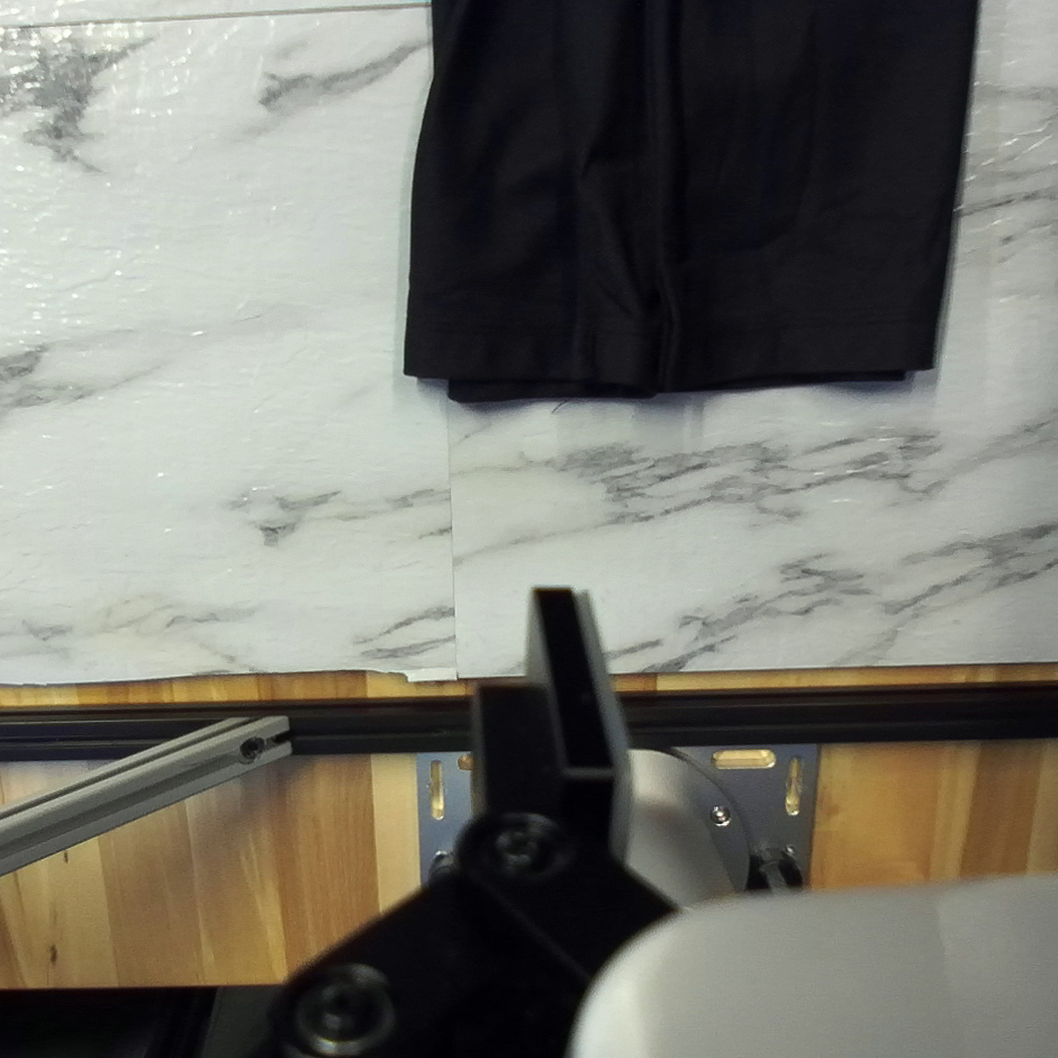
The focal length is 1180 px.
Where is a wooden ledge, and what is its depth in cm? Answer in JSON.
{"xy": [115, 866], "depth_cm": 58.7}
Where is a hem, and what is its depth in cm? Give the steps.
Position in the image: (677, 372)
Edge pixels: (672, 360), (934, 348)
Apparent size = sqrt((934 - 672)**2 + (360 - 348)**2) = 262 px
True size ~ 10.3 cm
Distance = focal length * true size / apparent size = 1180 * 10.3 / 262 = 46.4 cm
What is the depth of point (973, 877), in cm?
57.5
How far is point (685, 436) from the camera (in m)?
0.501
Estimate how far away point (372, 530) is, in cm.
51.9
